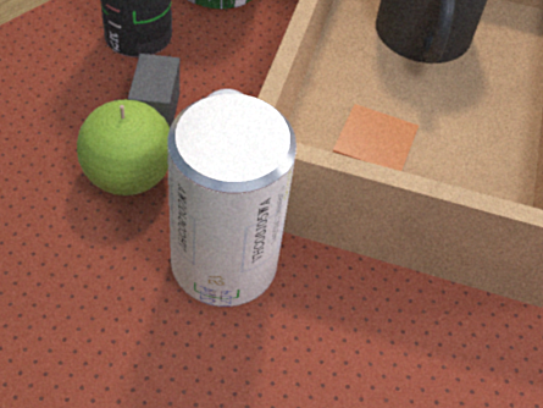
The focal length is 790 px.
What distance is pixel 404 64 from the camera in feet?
2.011

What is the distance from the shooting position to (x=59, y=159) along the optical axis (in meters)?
0.534

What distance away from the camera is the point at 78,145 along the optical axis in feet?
1.613

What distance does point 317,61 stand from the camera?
607 mm

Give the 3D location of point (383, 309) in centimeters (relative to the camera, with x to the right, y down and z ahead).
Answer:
(6.8, 6.4, 48.7)

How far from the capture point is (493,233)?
0.456 meters

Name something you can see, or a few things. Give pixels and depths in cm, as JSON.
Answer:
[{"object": "tile", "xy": [376, 138], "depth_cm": 56.2}, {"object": "can", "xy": [228, 197], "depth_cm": 38.5}]

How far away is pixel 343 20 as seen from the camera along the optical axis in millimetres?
638

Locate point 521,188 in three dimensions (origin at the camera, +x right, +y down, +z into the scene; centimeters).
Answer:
(17.1, -1.1, 54.9)

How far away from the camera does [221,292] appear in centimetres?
46.0

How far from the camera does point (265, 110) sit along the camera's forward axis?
16.15 inches
